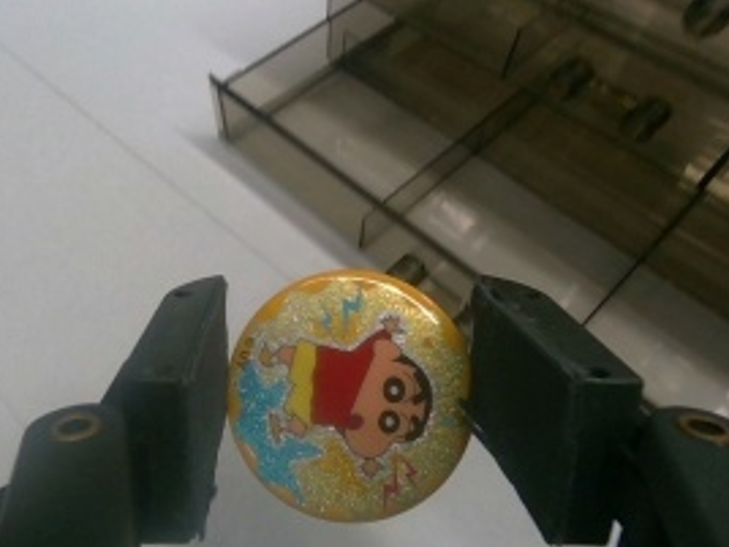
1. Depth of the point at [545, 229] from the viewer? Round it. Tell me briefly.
Approximately 22 centimetres.
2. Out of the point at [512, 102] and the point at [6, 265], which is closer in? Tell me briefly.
The nearer one is the point at [6, 265].
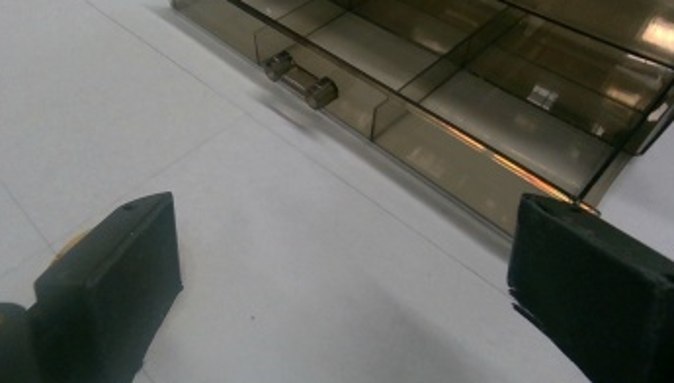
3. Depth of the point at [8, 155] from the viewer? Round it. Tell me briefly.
Approximately 16 centimetres.
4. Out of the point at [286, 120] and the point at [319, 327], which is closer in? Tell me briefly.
The nearer one is the point at [319, 327].
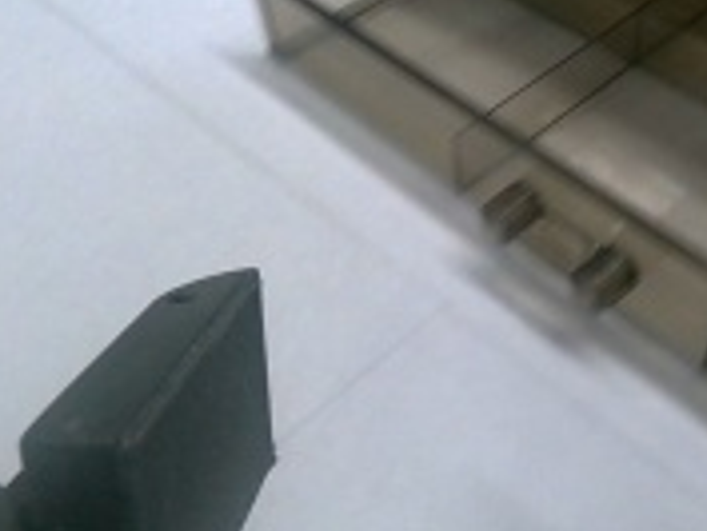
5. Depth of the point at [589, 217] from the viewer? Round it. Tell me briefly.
Approximately 17 centimetres.
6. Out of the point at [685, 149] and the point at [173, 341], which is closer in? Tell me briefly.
The nearer one is the point at [173, 341].
